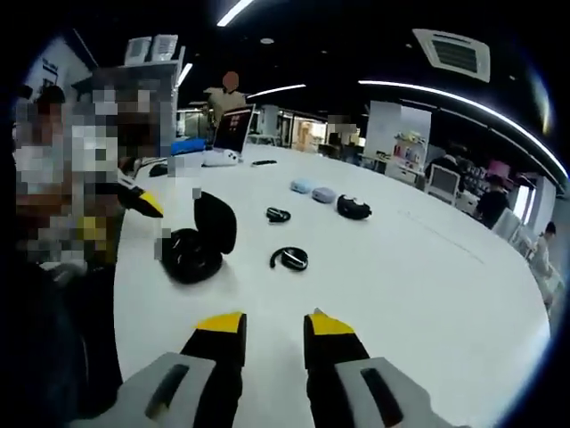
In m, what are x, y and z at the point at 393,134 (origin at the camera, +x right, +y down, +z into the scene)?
(3.131, -2.491, 3.989)

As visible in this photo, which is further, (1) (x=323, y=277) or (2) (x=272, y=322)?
(1) (x=323, y=277)

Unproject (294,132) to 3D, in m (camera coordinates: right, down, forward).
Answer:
(0.490, -2.862, 5.277)

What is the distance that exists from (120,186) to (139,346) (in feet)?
0.726

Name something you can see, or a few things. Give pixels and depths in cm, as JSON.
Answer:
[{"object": "white table", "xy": [427, 267], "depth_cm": 21.8}]

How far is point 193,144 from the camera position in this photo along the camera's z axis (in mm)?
1051

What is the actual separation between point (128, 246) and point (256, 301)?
0.641ft

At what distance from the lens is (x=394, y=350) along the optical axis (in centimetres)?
11.3

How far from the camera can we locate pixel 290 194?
0.427 meters

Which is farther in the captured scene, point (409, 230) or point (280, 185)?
point (280, 185)

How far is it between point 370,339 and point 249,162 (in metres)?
0.751

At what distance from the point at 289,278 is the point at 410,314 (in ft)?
0.465

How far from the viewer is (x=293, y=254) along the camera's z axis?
0.216 metres

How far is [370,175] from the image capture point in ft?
2.764

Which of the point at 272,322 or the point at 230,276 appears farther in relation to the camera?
the point at 230,276

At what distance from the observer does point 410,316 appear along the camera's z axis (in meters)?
0.145

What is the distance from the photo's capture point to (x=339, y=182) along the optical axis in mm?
593

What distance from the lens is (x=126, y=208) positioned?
0.222 m
